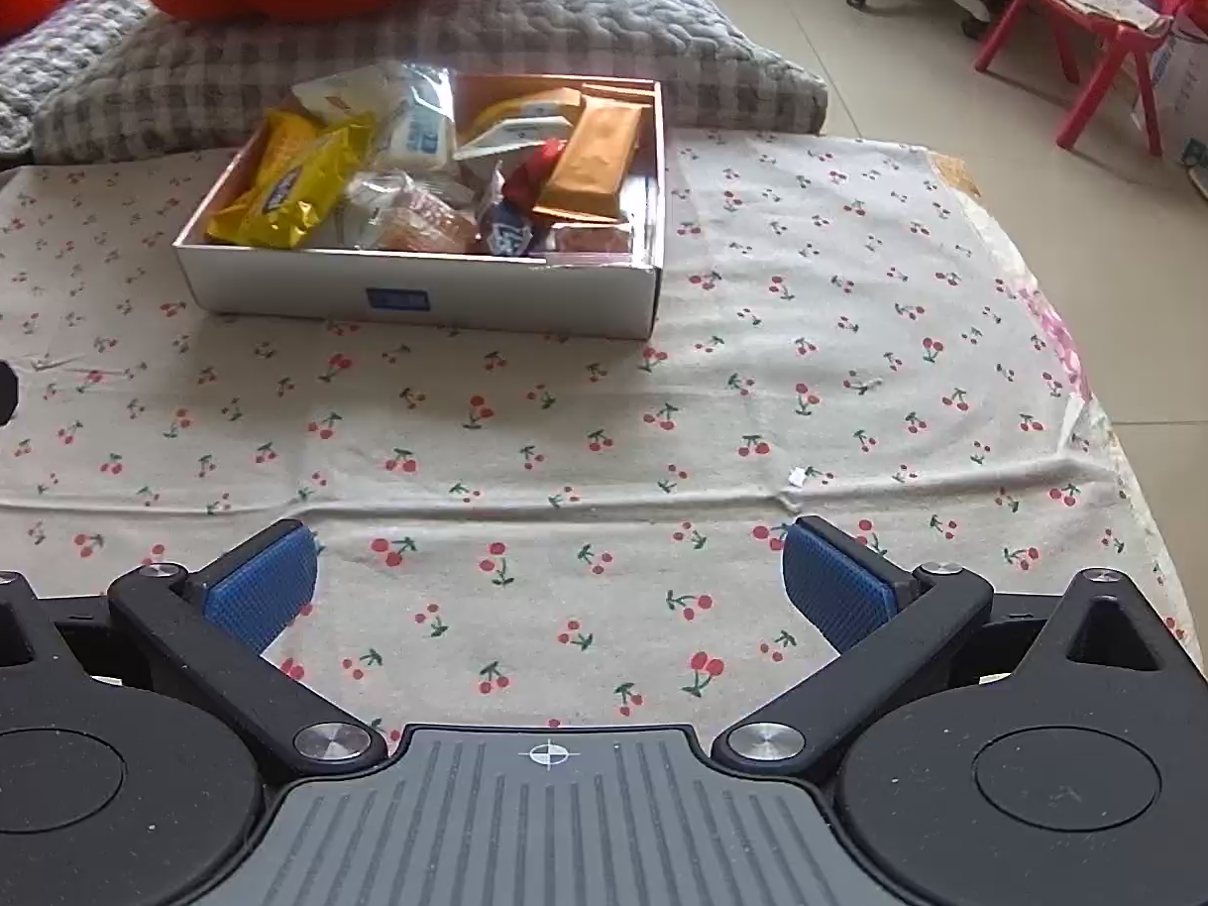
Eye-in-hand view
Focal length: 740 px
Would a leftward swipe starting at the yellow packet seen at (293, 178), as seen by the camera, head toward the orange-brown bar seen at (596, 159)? no
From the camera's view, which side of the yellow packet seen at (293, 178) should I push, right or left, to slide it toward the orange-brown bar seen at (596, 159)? left
